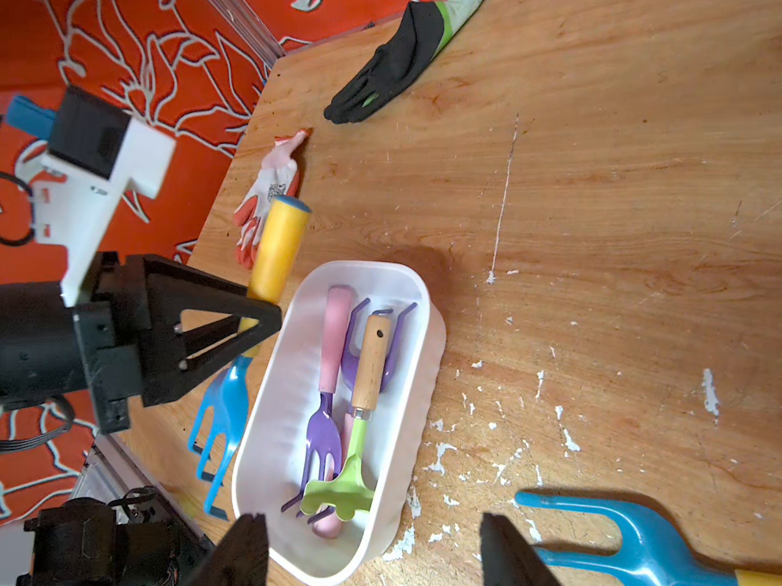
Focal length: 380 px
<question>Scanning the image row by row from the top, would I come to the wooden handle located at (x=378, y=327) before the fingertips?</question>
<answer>Yes.</answer>
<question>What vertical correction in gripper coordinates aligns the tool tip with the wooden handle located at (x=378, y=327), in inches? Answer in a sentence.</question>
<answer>The TCP, moving up or down in the gripper's own frame to center on the wooden handle located at (x=378, y=327), needs to go 3in down.</answer>
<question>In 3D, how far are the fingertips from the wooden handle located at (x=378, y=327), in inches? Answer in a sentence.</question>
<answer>The wooden handle located at (x=378, y=327) is located 10in from the end effector's fingertips.</answer>
